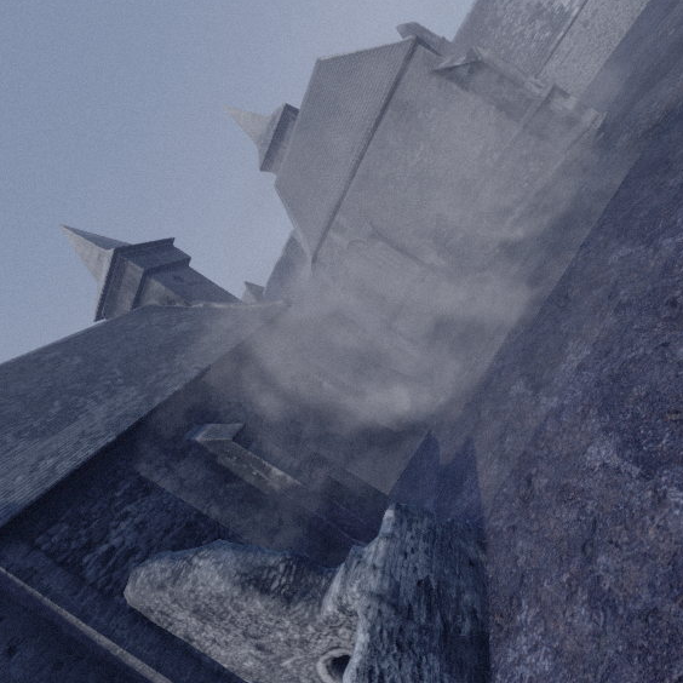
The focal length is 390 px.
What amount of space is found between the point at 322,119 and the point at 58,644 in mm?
20812

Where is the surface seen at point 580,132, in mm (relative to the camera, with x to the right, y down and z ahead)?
(8420, -7356, 13763)

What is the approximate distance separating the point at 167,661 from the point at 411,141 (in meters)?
18.1

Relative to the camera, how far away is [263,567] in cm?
588

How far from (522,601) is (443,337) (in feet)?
46.2

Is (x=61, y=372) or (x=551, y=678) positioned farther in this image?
(x=61, y=372)

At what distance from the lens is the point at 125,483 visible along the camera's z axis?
8.53 m

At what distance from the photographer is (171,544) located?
8034 mm

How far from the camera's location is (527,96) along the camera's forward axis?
13821 millimetres

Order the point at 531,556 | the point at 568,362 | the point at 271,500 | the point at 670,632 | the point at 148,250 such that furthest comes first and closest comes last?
the point at 148,250 → the point at 271,500 → the point at 568,362 → the point at 531,556 → the point at 670,632

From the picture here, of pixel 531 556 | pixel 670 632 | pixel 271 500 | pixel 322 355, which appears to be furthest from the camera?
pixel 322 355

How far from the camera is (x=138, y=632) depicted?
6689 millimetres

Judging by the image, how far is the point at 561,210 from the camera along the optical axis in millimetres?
13127

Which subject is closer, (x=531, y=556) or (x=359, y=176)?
(x=531, y=556)

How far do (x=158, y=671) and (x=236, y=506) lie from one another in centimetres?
336

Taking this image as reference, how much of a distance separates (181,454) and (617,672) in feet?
29.8

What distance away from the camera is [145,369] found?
12693 mm

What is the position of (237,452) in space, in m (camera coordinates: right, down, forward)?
(-2.62, 2.80, 9.75)

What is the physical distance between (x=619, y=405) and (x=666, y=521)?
6.12 ft

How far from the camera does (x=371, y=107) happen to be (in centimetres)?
1661

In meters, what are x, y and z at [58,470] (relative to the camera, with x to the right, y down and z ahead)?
(-5.81, 2.65, 7.90)

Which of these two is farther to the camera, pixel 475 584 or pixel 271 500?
pixel 271 500

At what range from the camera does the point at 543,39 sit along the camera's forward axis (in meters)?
22.8
